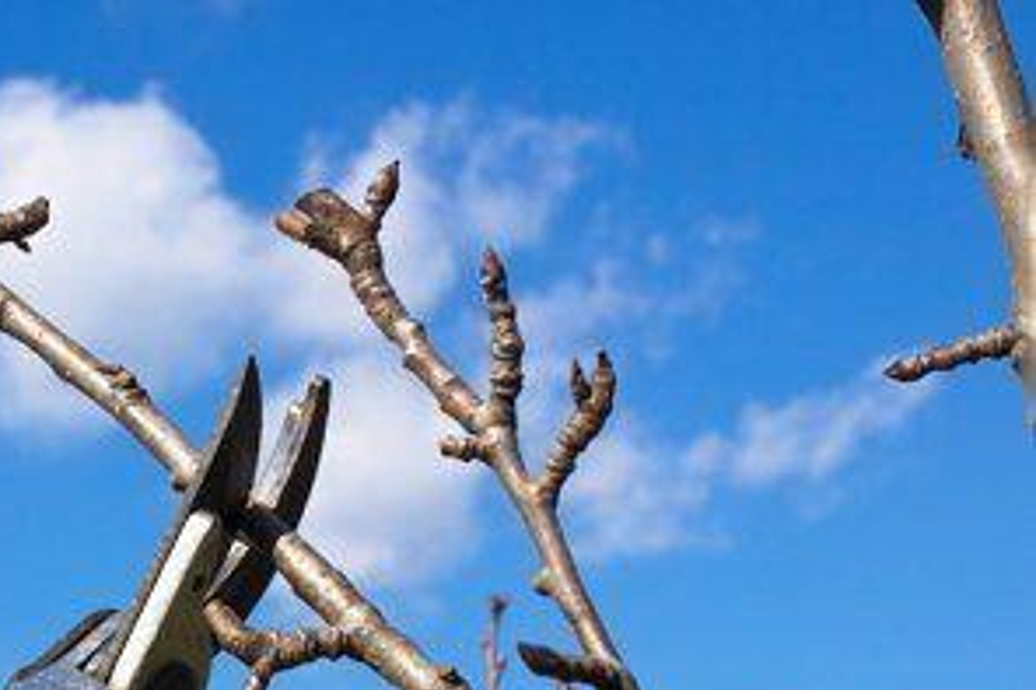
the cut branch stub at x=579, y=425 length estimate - 2.7 centimetres
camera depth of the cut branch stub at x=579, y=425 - 62.6 centimetres
